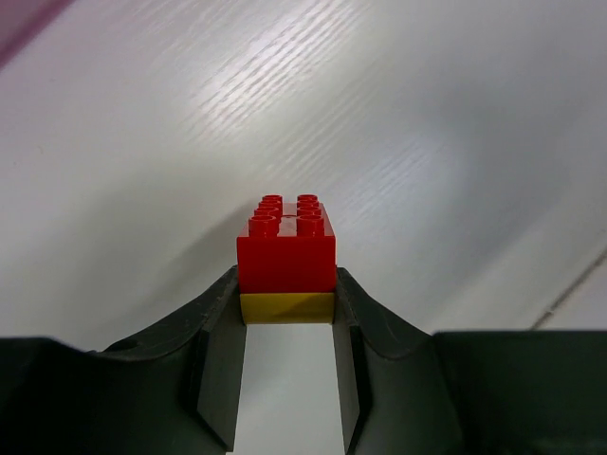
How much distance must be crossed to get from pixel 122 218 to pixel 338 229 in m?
0.12

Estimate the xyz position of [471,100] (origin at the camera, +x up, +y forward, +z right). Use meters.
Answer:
(0.080, 0.230, 0.102)

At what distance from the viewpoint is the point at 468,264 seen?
9.88 inches

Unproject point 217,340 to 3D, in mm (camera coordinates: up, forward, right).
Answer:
(-27, 90, -22)

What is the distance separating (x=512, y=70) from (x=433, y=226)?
4.36 inches

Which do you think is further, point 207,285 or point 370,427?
point 207,285

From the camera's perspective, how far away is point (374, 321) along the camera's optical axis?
0.09 m

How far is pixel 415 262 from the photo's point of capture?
0.784 ft

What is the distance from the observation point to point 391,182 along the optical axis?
0.22m

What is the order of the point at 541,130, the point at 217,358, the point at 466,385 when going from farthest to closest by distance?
1. the point at 541,130
2. the point at 217,358
3. the point at 466,385

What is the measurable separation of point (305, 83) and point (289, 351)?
0.507 ft

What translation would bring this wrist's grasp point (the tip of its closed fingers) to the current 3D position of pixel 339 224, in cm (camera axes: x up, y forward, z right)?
(2.1, 7.0, 2.5)

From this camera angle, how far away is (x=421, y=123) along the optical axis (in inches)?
8.77

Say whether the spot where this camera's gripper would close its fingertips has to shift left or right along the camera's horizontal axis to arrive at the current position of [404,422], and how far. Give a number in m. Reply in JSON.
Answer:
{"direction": "right", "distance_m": 0.020}

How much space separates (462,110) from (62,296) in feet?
0.81

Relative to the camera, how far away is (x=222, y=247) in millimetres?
202

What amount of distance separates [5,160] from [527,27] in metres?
0.30

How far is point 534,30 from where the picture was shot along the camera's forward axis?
234 mm

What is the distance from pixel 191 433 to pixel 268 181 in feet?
0.48

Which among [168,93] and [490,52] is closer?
[168,93]

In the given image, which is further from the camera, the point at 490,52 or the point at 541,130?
the point at 541,130

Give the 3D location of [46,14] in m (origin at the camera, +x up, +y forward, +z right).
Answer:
(0.092, 0.160, -0.113)

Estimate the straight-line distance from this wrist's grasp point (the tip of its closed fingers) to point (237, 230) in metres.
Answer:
0.06

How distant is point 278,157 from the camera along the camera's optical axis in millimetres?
202

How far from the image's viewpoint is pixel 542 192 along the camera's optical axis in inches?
10.20

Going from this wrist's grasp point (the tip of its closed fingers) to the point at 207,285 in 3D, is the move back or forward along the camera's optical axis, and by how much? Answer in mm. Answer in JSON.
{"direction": "forward", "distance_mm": 54}

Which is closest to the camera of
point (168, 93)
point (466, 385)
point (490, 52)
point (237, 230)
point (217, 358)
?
point (466, 385)
